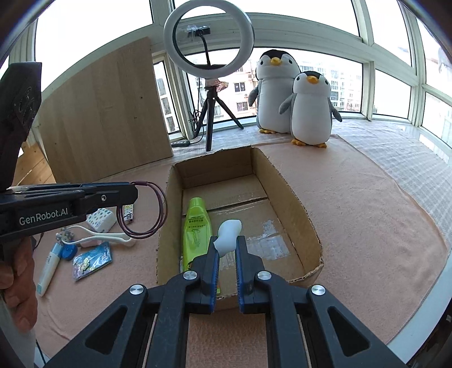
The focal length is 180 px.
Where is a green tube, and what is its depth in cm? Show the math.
Location: (197, 226)
Edge pixels: (183, 234), (212, 234)
Size in pixels = 212 - 183 = 29 px
Physical size ≈ 4.2 cm
Depth = focal length × physical size / size in pixels = 180 × 4.2 / 29 = 26.1 cm
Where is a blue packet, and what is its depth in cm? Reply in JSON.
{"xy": [88, 262], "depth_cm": 23.3}
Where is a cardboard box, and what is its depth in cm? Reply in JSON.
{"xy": [237, 183], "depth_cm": 34.5}
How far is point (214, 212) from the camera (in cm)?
29.5
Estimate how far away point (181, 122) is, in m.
0.564
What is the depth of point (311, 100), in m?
0.355
